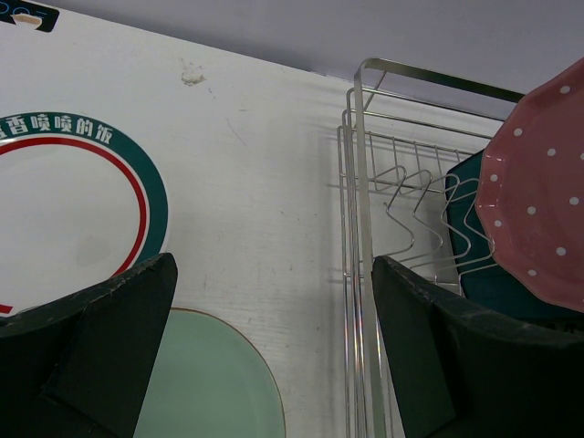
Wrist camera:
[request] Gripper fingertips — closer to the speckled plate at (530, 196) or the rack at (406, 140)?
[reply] The speckled plate.
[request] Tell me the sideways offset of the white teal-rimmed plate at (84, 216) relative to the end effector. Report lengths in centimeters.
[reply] 17.3 centimetres to the left.
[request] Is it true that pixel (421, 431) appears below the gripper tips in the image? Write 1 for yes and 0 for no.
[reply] 1.
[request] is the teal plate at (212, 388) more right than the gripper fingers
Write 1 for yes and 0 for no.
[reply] 0
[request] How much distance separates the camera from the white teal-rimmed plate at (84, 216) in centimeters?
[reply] Approximately 31.5 centimetres.
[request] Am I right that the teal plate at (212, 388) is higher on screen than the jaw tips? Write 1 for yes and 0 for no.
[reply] 0.
